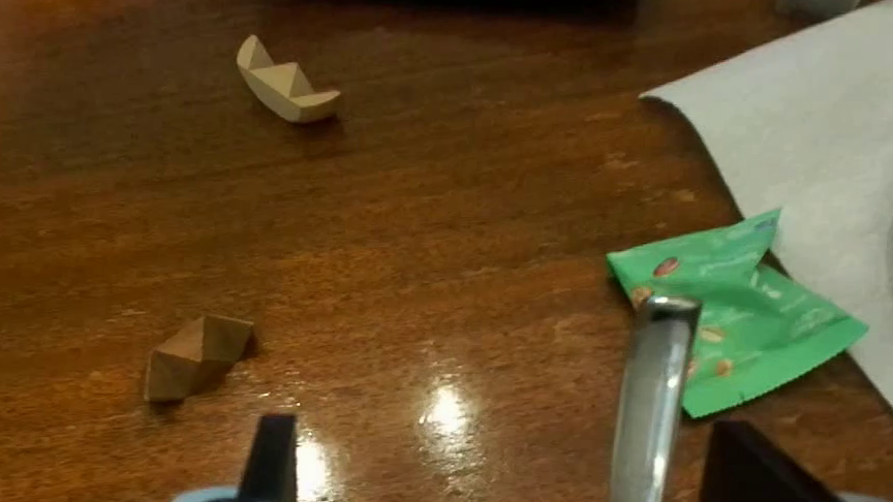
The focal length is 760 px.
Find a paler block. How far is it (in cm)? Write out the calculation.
Pixel: (287, 85)
Endpoints: (236, 55), (328, 118)
Size in pixels = sqrt((328 - 236)**2 + (118 - 55)**2) = 112 px
Physical size ~ 6.8 cm
Depth = focal length * physical size / size in pixels = 760 * 6.8 / 112 = 46.1 cm
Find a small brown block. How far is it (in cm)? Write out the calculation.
Pixel: (199, 358)
Endpoints: (144, 395), (242, 320)
Size in pixels = sqrt((242 - 144)**2 + (395 - 320)**2) = 123 px
Physical size ~ 5.9 cm
Depth = focal length * physical size / size in pixels = 760 * 5.9 / 123 = 36.5 cm
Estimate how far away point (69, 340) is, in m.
0.40
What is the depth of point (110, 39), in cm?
50.3
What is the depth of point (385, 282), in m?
0.40
